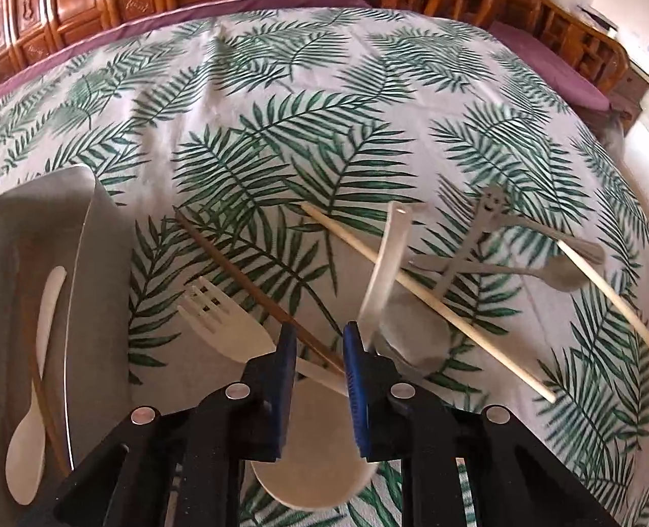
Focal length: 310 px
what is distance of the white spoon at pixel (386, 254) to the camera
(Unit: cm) 15.0 centimetres.
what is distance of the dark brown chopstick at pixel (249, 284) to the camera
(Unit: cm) 16.0 centimetres.
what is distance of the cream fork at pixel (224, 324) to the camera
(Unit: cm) 13.6 centimetres.
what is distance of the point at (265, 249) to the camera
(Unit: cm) 17.3 centimetres.
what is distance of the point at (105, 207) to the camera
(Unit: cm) 13.2 centimetres.
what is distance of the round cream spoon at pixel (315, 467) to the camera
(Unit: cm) 10.6 centimetres.
